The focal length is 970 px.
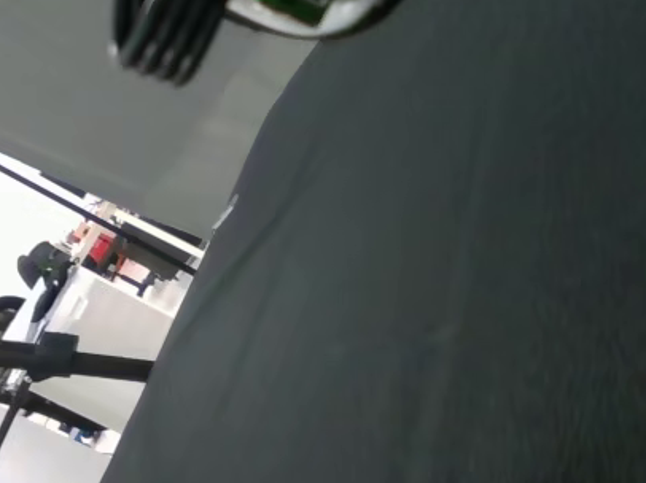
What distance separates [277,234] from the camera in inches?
24.07

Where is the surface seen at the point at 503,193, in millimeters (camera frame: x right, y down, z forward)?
(58, -15, 309)

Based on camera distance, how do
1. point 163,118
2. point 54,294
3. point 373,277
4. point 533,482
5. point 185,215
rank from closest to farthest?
1. point 533,482
2. point 373,277
3. point 163,118
4. point 185,215
5. point 54,294

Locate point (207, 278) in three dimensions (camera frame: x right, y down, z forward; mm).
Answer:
(-92, 30, 772)

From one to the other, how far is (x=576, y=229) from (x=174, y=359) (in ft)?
1.627

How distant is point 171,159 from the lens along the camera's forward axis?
1.484m

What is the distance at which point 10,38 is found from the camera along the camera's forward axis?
1.315m

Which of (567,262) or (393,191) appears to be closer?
(567,262)

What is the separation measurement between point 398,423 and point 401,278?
0.077 meters

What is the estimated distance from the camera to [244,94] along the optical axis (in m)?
1.360

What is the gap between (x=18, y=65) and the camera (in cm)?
135.3

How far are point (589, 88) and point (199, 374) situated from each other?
364mm

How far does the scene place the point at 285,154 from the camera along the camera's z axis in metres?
0.746

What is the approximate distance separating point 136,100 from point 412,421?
1.185 m

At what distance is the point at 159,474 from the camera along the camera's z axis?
0.549 meters

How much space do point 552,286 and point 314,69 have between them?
24.95 inches

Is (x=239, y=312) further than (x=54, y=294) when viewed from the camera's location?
No

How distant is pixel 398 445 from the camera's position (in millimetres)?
280

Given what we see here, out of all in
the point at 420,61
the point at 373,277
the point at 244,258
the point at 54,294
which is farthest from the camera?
the point at 54,294

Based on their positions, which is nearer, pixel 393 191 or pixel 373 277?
pixel 373 277

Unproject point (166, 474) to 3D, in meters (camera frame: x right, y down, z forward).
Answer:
(-0.086, 0.129, 0.537)

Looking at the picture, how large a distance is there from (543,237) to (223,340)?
1.131 ft

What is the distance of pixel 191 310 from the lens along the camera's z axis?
0.758 meters
